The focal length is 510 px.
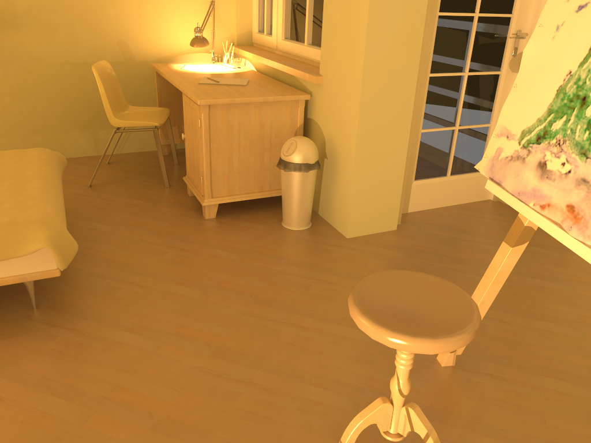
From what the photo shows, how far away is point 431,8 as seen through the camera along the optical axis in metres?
2.78

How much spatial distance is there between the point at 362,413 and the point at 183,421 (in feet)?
1.93

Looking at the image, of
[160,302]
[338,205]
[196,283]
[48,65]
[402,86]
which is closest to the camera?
[160,302]

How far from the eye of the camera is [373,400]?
1784mm

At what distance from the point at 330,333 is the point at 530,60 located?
1248 millimetres

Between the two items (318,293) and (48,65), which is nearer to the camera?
(318,293)

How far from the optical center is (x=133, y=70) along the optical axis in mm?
3968

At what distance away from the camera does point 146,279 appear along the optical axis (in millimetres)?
2440

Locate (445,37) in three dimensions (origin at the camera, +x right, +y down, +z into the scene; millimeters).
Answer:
(851, -1048, 2909)

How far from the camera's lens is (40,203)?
2.15 m

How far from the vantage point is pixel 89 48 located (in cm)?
378

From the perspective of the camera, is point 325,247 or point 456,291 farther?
point 325,247

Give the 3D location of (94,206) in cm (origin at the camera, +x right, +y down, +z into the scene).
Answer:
(-125, -10, 320)

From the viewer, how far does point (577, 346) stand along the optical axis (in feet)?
6.90

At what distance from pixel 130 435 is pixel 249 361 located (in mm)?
502

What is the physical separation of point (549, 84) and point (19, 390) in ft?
6.50

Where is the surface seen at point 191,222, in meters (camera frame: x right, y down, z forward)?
(-0.62, 0.01, 3.03)

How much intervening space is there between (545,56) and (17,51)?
3.47 metres

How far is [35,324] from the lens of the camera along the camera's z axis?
6.87 ft

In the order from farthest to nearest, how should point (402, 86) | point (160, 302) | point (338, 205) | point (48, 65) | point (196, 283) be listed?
point (48, 65) > point (338, 205) > point (402, 86) > point (196, 283) > point (160, 302)

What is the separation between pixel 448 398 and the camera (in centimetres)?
181

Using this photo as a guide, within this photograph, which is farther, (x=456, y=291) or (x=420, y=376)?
(x=420, y=376)

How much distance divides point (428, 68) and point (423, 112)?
0.26m
